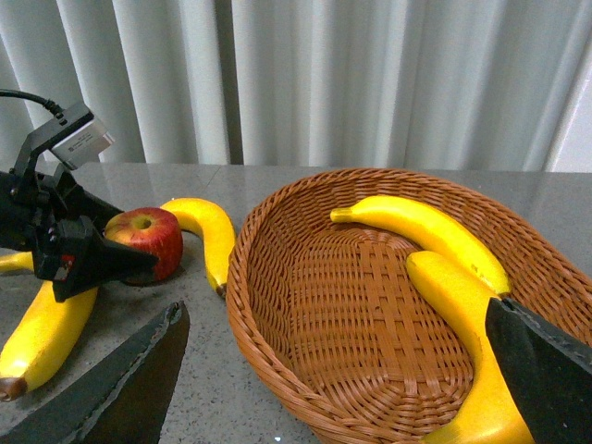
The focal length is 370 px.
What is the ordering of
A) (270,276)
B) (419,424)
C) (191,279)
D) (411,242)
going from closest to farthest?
(419,424) < (270,276) < (191,279) < (411,242)

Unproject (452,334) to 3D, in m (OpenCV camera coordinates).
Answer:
(0.122, 0.084, 0.286)

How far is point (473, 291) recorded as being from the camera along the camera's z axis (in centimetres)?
27.5

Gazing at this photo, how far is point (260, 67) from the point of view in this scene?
22.69 inches

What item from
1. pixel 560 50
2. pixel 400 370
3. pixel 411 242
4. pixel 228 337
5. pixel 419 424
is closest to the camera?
pixel 419 424

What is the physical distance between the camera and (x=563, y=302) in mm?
264

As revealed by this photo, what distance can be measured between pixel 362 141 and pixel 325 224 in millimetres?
293

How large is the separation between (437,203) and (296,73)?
334mm

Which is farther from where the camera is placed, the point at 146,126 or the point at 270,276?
the point at 146,126

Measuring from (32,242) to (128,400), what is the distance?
0.25m

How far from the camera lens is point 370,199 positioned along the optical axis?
0.41 metres

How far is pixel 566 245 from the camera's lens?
1.369 ft

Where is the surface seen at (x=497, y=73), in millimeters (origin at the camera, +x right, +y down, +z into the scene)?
(313, -240, 571)

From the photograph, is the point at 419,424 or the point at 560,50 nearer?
the point at 419,424

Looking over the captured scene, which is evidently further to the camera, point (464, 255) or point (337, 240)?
point (337, 240)

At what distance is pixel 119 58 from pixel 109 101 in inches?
2.80

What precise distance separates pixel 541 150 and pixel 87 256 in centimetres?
67.8

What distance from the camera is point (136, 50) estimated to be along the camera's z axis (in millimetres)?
563

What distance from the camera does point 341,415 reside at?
16.9cm

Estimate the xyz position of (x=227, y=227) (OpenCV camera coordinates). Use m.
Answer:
(-0.072, 0.000, 0.383)

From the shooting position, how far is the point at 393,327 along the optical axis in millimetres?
293

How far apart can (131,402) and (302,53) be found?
0.59 metres

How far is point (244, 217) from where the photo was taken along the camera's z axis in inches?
18.65
